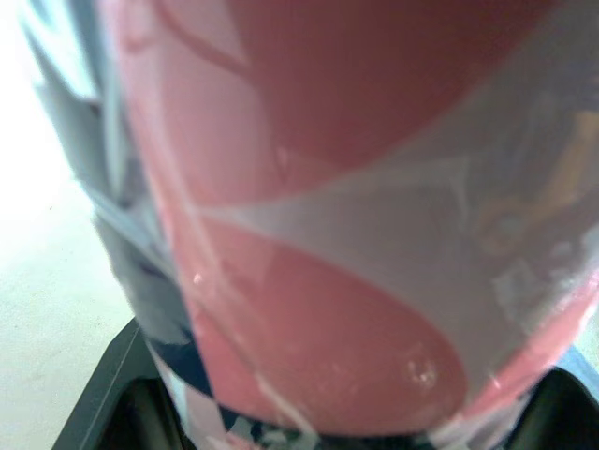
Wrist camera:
Tell me how far into the scene the point at (541, 178) sits, measured from the camera. A rough figure will do. Don't use digits.
five centimetres

Report the depth value at the point at (148, 122). A rough figure will do. Don't use digits.
five centimetres

From the viewpoint of this shot, is the point at (444, 87) under 2 centimetres away? Answer yes or no.
no

Find the depth of the point at (338, 101). A rough figure will do. Don't use digits.
four centimetres

